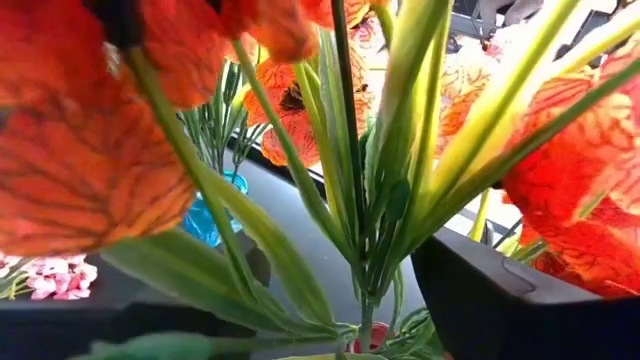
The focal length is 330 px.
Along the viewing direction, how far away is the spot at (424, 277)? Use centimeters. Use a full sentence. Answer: Along the camera's viewing axis, the spot at (424, 277) is 9.4 centimeters out.
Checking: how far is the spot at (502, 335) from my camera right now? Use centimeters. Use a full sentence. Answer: The spot at (502, 335) sits 6.2 centimeters from the camera.
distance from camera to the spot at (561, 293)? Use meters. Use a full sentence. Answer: The spot at (561, 293) has a depth from the camera of 0.059 meters.
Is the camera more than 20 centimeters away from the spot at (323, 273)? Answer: yes
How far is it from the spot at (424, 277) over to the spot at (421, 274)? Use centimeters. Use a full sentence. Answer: The segment joining the spot at (424, 277) and the spot at (421, 274) has a length of 0.2 centimeters.
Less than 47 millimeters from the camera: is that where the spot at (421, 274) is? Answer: no
